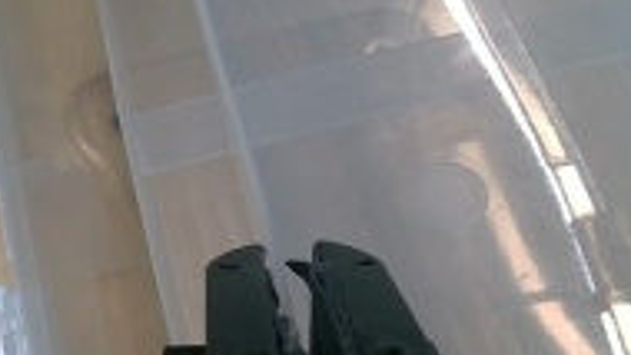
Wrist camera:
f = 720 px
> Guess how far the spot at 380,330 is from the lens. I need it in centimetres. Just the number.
8.3
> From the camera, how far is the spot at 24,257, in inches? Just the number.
7.4
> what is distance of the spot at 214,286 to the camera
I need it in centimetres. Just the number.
9.5
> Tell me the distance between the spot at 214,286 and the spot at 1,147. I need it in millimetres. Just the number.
133
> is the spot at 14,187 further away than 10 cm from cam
yes
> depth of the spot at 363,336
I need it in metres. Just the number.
0.082
